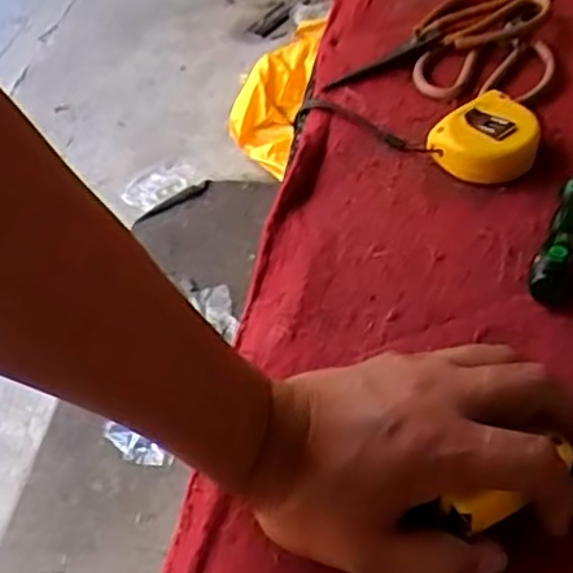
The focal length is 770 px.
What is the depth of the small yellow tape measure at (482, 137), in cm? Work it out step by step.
Edge pixels: (426, 138), (540, 137)
Physical size ≈ 8.2 cm
Apparent size = √((540 − 426)² + (138 − 137)²) = 114 px
Distance = focal length × physical size / apparent size = 770 × 8.2 / 114 = 55.4 cm
